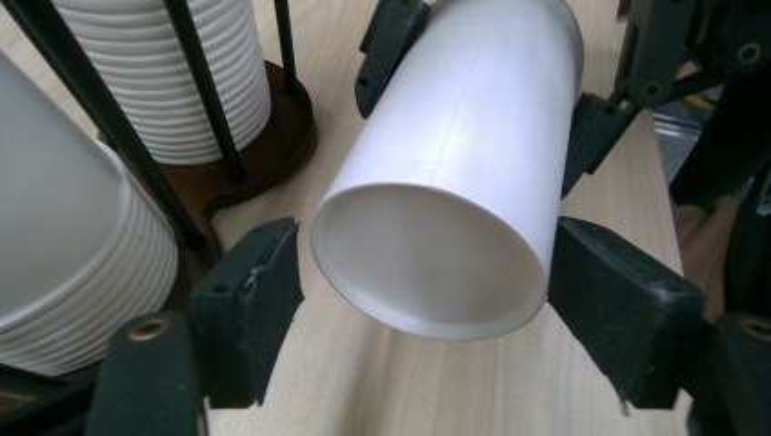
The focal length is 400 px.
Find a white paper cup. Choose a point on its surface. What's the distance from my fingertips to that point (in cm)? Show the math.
Where the fingertips would meet: pixel (422, 241), depth ~ 11.2 cm
White paper cup: pixel (435, 220), depth ~ 7.7 cm
Forward = object depth - fingertip depth = 7.7 - 11.2 = -3.5 cm
Right of the fingertips ~ -0.1 cm
Down from the fingertips ~ -0.6 cm
Straight-line distance = sqrt(forward**2 + right**2 + down**2) = sqrt((-3.5)**2 + (-0.1)**2 + (-0.6)**2) = 3.6 cm
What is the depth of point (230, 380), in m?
0.07
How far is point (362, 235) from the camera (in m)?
0.09
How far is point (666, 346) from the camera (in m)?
0.06
